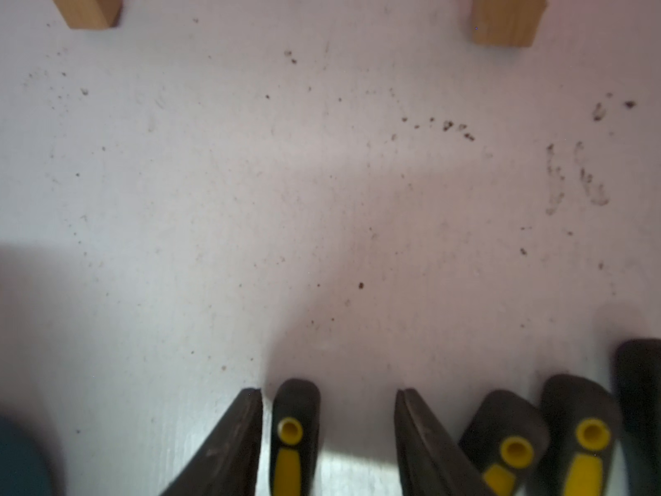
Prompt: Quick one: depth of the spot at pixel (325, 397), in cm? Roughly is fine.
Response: Roughly 10 centimeters.

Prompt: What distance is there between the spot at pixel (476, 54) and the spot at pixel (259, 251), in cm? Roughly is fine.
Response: Roughly 10 centimeters.

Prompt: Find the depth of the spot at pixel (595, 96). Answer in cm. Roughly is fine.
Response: Roughly 9 centimeters.

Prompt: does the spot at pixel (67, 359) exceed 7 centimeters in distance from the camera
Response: Yes.

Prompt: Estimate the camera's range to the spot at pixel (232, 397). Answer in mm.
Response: Roughly 104 millimeters.

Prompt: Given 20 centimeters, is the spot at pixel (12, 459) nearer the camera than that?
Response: Yes.

